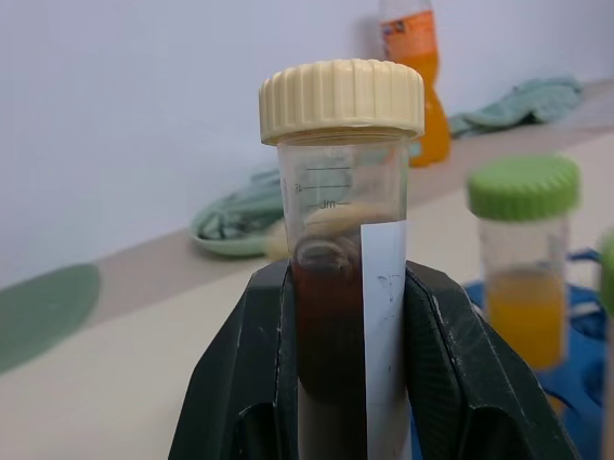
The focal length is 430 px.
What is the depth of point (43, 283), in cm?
50.2
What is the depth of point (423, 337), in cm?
7.1
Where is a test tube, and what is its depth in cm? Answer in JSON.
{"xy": [343, 120], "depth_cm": 7.3}
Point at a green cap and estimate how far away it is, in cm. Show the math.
Position in the image: (517, 188)
Endpoints: (468, 190), (579, 186)
Size in the image = √((579 - 468)² + (190 - 186)²) = 111 px
Actual size ≈ 3.4 cm
Distance from the camera = focal length · actual size / size in the image = 430 · 3.4 / 111 = 13.2 cm
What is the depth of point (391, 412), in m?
0.082
